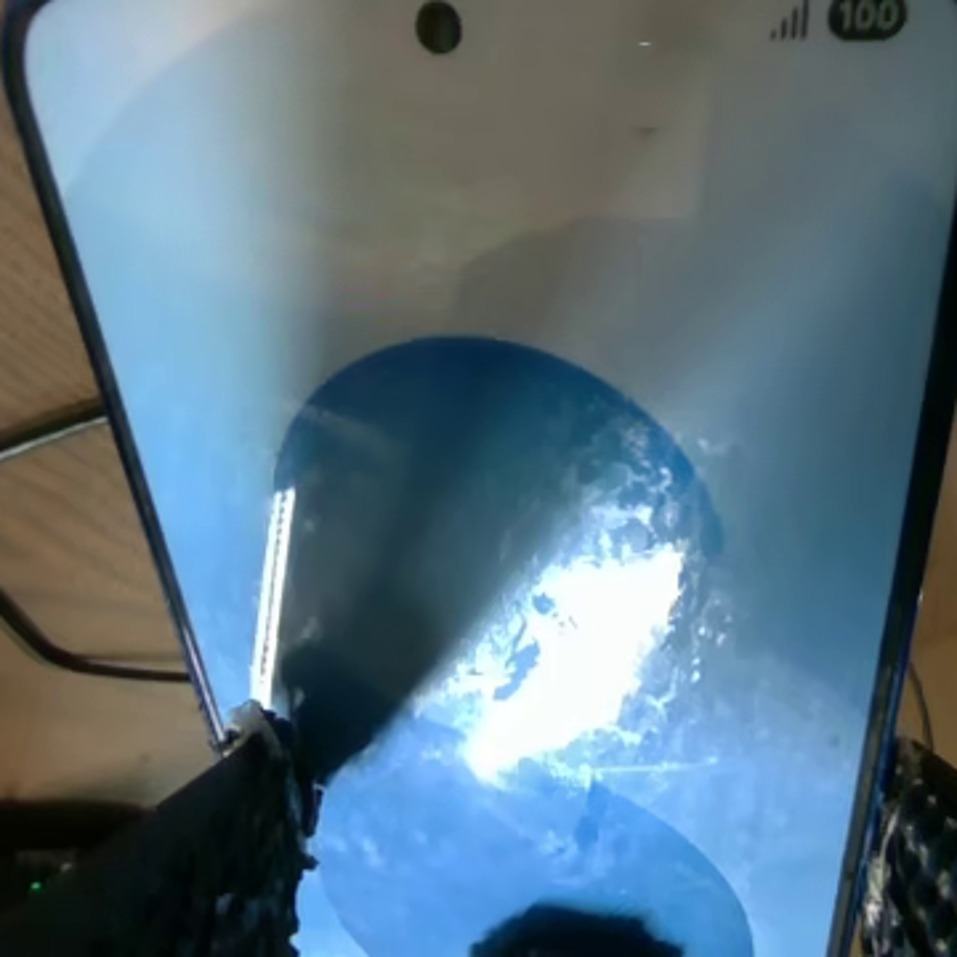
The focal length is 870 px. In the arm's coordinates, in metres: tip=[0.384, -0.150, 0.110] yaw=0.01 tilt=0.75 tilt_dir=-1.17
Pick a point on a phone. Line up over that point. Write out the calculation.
Phone: at (519, 256)
Going straight down, the gripper lands at: (580, 784)
Gap right in the image ~ 0.007 m (measured in the arm's xy plane; from this camera angle, the point appears left of the landing spot)
Gap up in the image ~ 0.046 m
Image right, in the arm's axes = (cos(yaw), sin(yaw)) = (cos(0.01), sin(0.01)) = (1.000, 0.010)
Image up, in the arm's axes = (-sin(yaw), cos(yaw)) = (-0.010, 1.000)
Move = gap right * image right + gap up * image up = 0.007 * (1.000, 0.010) + 0.046 * (-0.010, 1.000) = (0.007, 0.046) m
Goal = tip + move = (0.384, -0.150) + (0.007, 0.046) = (0.391, -0.104) m
Length of the move = sqrt(0.007**2 + 0.046**2) = 0.047 m
Lined up already (within 0.02 m)? 0.047 >= 0.02, so no
